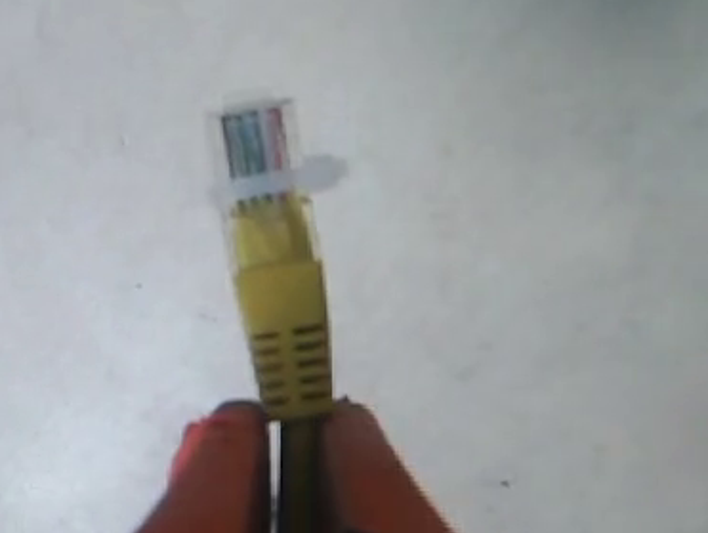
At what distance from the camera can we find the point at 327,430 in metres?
0.106

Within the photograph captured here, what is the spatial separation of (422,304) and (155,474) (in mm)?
74

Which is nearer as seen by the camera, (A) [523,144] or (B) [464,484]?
(A) [523,144]

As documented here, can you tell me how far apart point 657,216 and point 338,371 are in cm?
7.1

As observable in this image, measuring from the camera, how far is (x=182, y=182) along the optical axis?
0.188 metres

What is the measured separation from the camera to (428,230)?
0.618 feet

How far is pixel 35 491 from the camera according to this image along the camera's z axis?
21.8 cm

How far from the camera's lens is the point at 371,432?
4.25 inches

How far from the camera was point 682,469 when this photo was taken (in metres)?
0.204

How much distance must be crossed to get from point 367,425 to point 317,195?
84 mm

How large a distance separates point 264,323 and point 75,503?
0.133m

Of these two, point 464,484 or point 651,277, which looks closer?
point 651,277

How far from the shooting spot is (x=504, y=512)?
0.211m

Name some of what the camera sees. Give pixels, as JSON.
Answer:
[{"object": "clear plug", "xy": [258, 151]}]

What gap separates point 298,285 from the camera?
0.106m

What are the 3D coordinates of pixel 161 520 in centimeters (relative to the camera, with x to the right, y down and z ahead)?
(-1.8, 2.4, 8.8)

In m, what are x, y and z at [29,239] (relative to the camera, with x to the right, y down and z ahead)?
(-0.069, -0.006, 0.195)
